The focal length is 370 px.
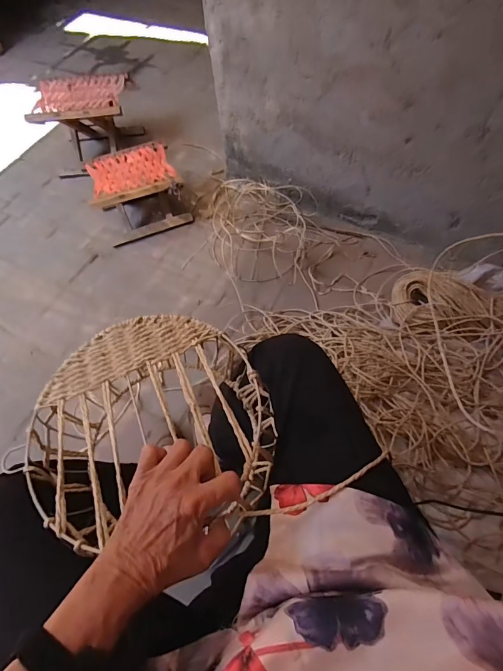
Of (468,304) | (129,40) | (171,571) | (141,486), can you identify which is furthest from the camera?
(129,40)

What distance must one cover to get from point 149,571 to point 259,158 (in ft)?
4.018

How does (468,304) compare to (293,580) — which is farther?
(468,304)

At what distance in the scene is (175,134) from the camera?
161.2 centimetres

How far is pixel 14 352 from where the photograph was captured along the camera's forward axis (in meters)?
1.066

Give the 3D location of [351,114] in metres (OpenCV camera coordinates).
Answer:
(0.263, -0.578, 0.971)

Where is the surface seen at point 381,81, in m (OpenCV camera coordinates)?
(0.304, -0.596, 0.870)

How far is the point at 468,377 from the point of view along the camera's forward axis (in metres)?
0.958

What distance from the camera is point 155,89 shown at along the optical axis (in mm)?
1835

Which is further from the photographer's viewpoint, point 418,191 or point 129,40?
point 129,40

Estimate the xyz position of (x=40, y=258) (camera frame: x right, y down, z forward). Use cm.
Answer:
(-70.8, -25.7, 124.5)

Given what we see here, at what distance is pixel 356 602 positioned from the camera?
25.1 cm

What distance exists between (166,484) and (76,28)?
9.207 feet

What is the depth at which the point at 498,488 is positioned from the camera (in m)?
0.821

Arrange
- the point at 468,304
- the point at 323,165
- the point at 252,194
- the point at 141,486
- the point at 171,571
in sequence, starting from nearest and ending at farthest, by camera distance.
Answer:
the point at 171,571 < the point at 141,486 < the point at 468,304 < the point at 323,165 < the point at 252,194

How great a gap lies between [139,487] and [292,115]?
3.525ft

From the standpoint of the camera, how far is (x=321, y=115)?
3.325 ft

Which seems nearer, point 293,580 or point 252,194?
point 293,580

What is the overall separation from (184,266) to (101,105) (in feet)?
2.065

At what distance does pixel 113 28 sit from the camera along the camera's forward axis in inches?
83.43

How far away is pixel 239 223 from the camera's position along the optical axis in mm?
1267

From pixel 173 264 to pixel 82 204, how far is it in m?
0.453

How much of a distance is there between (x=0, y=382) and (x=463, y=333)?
1271 mm
